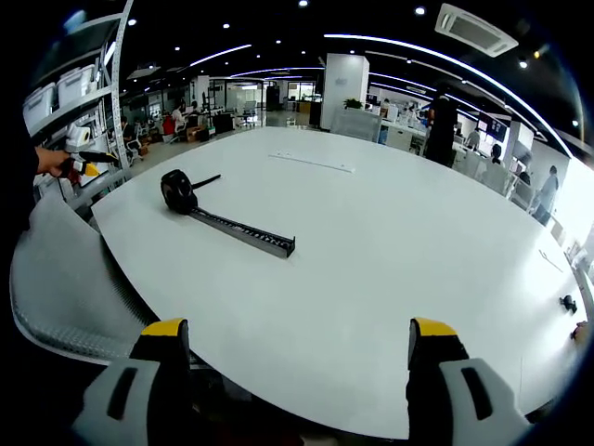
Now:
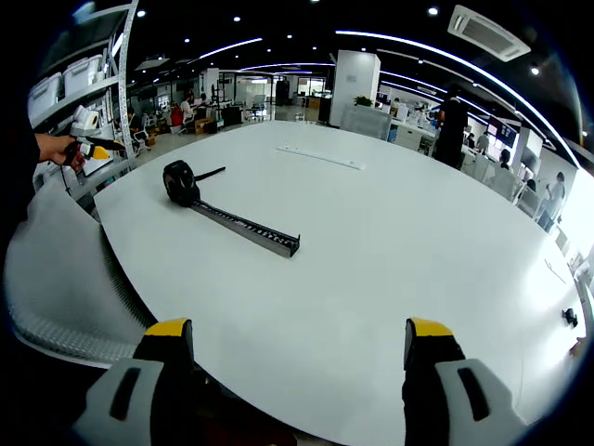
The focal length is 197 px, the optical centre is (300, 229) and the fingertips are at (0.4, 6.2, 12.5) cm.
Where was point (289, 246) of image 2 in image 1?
[285, 247]
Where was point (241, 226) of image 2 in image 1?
[239, 231]
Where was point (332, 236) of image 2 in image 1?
[327, 237]
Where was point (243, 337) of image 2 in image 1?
[245, 336]
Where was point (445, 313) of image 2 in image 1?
[441, 308]
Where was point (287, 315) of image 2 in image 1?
[287, 313]
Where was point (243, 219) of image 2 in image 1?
[240, 224]
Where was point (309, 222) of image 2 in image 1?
[304, 225]
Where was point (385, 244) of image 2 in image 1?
[379, 244]
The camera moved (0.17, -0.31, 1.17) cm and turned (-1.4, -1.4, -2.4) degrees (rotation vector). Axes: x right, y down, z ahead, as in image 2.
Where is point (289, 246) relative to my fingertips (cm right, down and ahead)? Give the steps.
Match in image 1: (285, 247)
Lens distortion: small
Without the rotation = (285, 247) rotated by (1.4, 1.4, 2.4) degrees = (289, 242)
Disparity in y = 242 − 246 = -4 px, too small to triangulate
Estimated depth ≈ 26.7 cm
Right of the camera = (x − centre x) × depth ÷ focal length = (289 − 300) × 26.7 ÷ 197 = -1.5 cm
Down from the camera = (y − centre y) × depth ÷ focal length = (246 − 229) × 26.7 ÷ 197 = 2.3 cm
Offset = (right, down, depth) − fingertips = (-1.5, 2.3, 26.7) − (0.4, 6.2, 12.5) = (-1.9, -3.9, 14.2) cm
Between the fingers? no
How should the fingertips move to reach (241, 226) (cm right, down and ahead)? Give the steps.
Match in image 1: (239, 231)
Lens distortion: small
Without the rotation = (239, 231) rotated by (1.4, 1.4, 2.4) degrees = (244, 224)
Disparity in x = 244 − 241 = 3 px, too small to triangulate
Estimated depth ≈ 29.8 cm
Right of the camera ≈ -9.1 cm
Down from the camera ≈ -0.5 cm
Offset = (right, down, depth) − fingertips = (-9.1, -0.5, 29.8) − (0.4, 6.2, 12.5) = (-9.5, -6.7, 17.3) cm
Between the fingers? no
